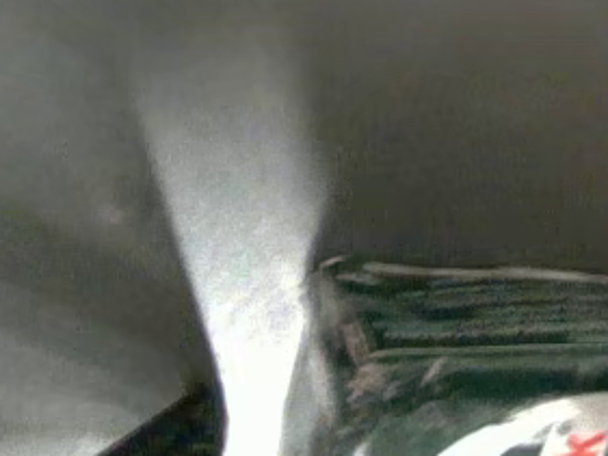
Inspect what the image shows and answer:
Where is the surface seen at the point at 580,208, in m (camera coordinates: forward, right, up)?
(0.094, 0.039, 0.003)

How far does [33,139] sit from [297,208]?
29 mm

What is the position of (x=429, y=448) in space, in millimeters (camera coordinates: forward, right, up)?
(73, 13, -23)

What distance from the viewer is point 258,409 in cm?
10.2

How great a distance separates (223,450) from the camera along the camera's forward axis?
0.104m

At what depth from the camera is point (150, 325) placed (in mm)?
93

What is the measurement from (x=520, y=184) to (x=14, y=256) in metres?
0.061

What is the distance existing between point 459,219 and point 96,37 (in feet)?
0.156

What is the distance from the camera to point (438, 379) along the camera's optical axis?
7.3 cm

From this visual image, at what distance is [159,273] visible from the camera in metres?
0.090

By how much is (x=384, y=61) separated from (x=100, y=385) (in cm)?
5.4

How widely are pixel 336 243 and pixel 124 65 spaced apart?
1.27 inches

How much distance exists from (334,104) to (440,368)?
0.032 metres

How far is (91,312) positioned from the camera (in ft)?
0.300

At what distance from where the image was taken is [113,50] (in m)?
0.077

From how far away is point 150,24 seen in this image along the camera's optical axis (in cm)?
7.6

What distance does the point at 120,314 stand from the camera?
0.092m

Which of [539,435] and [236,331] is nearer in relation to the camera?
[539,435]

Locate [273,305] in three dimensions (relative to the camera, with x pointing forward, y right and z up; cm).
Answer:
(9.5, -0.3, -1.0)
